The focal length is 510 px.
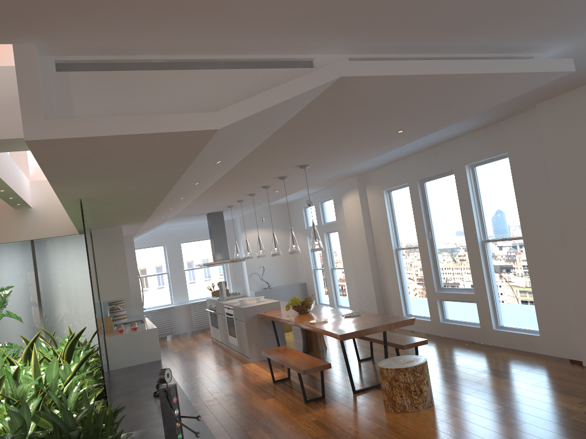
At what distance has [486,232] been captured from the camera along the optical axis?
21.4ft

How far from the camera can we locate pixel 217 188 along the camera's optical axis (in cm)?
665

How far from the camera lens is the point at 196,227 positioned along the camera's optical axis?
40.7 ft

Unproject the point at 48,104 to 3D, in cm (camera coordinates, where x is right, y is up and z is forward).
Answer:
(-116, 55, 241)

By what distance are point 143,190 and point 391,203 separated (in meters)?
5.21

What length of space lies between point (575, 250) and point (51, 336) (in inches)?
249

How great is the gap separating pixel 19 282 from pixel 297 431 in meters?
4.70

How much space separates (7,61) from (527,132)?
274 inches

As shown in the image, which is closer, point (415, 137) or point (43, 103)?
point (43, 103)

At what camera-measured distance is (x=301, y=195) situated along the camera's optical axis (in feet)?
36.1

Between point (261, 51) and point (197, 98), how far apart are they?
448mm

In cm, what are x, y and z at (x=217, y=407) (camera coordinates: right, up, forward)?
(-83, -208, 558)

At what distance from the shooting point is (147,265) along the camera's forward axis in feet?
39.5

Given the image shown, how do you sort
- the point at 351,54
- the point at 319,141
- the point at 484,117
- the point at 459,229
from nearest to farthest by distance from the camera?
the point at 351,54, the point at 319,141, the point at 484,117, the point at 459,229

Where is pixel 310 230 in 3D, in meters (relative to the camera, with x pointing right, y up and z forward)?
(0.40, -0.24, 11.58)

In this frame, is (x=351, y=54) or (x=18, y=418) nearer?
(x=351, y=54)

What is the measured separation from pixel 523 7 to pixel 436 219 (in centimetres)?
488

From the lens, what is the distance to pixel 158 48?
100 inches

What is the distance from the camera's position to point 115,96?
252 cm

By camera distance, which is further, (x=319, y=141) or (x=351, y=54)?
(x=319, y=141)

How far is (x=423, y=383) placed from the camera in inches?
181

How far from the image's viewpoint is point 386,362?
15.9 feet

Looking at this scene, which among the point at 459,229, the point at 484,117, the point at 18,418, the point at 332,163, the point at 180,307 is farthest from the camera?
the point at 180,307
